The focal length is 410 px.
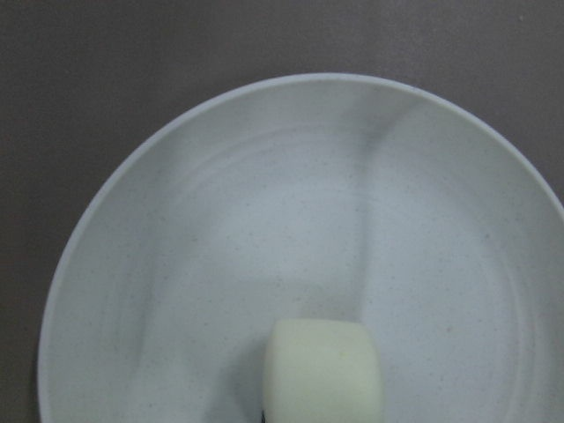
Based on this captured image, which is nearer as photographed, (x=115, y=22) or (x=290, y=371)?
(x=290, y=371)

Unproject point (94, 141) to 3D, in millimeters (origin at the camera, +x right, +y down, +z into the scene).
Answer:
(-76, -29, 166)

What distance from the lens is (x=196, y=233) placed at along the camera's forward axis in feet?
0.541

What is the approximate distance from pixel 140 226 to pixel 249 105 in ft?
0.201

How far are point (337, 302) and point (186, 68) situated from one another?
0.117 metres

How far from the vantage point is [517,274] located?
172 millimetres

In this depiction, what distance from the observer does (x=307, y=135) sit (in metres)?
0.166

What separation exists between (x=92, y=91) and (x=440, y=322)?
174 millimetres

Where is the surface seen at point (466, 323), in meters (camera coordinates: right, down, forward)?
(0.079, 0.047, 0.176)

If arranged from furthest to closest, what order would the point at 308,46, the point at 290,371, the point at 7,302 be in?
the point at 308,46
the point at 7,302
the point at 290,371

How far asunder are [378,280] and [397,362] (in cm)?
3.4

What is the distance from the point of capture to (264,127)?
0.162m

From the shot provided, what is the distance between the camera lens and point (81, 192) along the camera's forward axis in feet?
0.535

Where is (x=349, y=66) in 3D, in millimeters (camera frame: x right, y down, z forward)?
(30, -66, 183)

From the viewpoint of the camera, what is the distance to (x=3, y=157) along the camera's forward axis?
16.1cm

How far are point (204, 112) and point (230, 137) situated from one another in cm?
1.5

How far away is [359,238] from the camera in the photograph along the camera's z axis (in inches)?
6.81

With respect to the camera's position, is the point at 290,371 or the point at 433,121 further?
the point at 433,121

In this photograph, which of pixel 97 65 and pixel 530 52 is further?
pixel 530 52

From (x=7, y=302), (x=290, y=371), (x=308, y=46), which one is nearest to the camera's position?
(x=290, y=371)

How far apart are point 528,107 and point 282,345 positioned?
0.159 metres

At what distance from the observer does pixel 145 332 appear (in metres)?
0.158

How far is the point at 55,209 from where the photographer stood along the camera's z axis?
161mm
